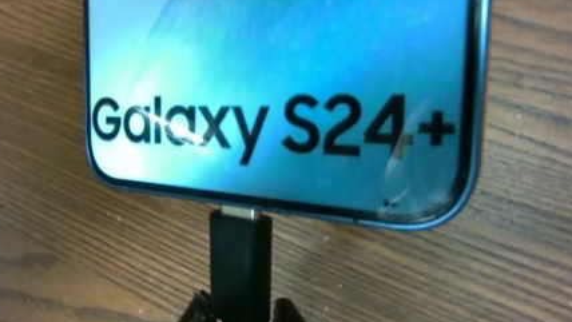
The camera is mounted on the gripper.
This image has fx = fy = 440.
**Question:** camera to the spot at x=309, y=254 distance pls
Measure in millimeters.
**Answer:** 174mm.

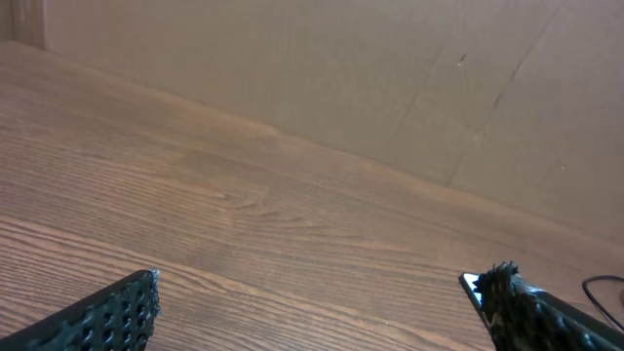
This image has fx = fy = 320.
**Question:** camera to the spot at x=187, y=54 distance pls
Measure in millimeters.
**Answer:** 562mm.

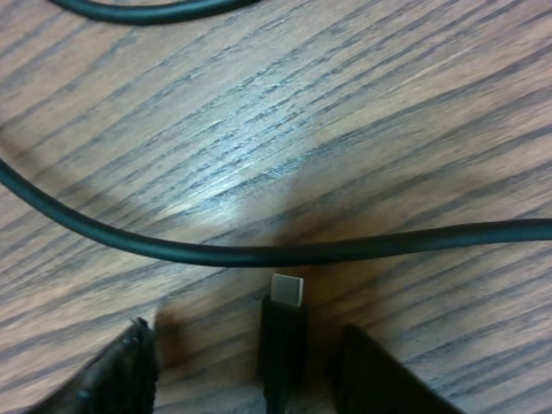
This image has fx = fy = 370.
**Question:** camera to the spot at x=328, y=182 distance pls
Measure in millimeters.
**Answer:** 97mm.

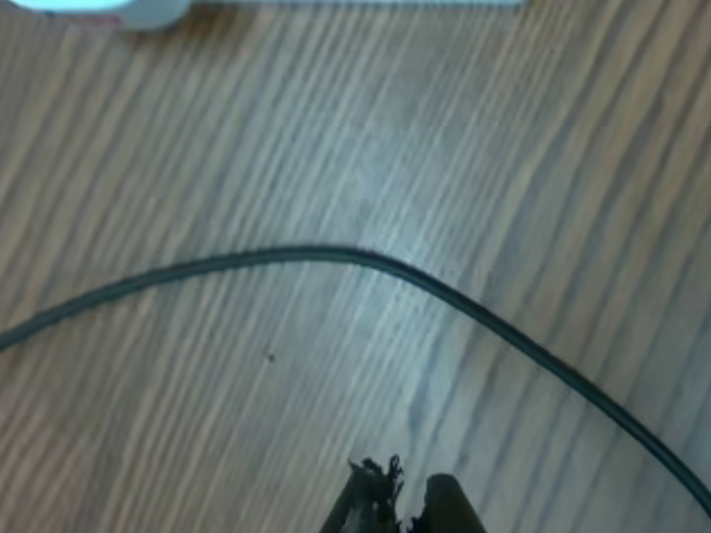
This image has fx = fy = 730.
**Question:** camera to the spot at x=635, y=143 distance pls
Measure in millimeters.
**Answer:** 226mm.

